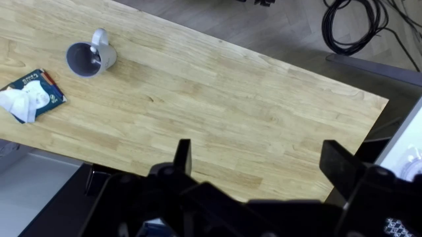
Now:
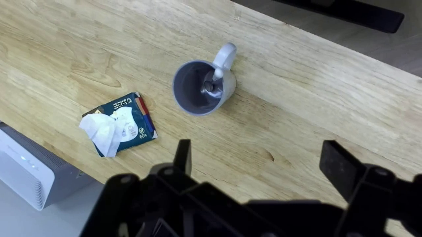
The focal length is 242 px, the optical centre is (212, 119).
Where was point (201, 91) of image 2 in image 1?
[92, 62]
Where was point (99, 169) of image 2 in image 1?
[24, 135]
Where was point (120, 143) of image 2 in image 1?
[37, 110]
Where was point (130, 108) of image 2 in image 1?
[38, 81]
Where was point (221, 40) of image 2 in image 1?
[99, 24]
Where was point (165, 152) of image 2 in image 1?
[76, 110]
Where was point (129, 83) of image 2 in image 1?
[32, 62]
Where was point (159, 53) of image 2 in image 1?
[52, 36]
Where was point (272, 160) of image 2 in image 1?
[152, 101]
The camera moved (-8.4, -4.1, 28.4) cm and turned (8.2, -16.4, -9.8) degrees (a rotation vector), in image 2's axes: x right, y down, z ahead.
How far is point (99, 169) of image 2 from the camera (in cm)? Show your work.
Same point in image 1: (24, 135)
Lens distortion: small
With the camera's turn undone = (24, 135) rotated by (-8.2, 16.4, 9.8) degrees = (113, 143)
Parallax in y = 143 - 169 = -26 px
Pixels from centre = 143 - 119 = 24 px
Depth = (focal length * move down - pixels from centre * move ahead) / parallax = (242 * (-4.1) - 24 * 28.4) / (-26) = (-992.2 - 681.6) / (-26) = -1673.8 / (-26) = 64.4 cm
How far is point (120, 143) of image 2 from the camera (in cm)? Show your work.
Same point in image 1: (37, 110)
Lens distortion: small
With the camera's turn undone = (37, 110) rotated by (-8.2, 16.4, 9.8) degrees = (127, 123)
Parallax in y = 123 - 143 = -20 px
Pixels from centre = 123 - 119 = 4 px
Depth = (focal length * move down - pixels from centre * move ahead) / parallax = (242 * (-4.1) - 4 * 28.4) / (-20) = (-992.2 - 113.6) / (-20) = -1105.8 / (-20) = 55.3 cm
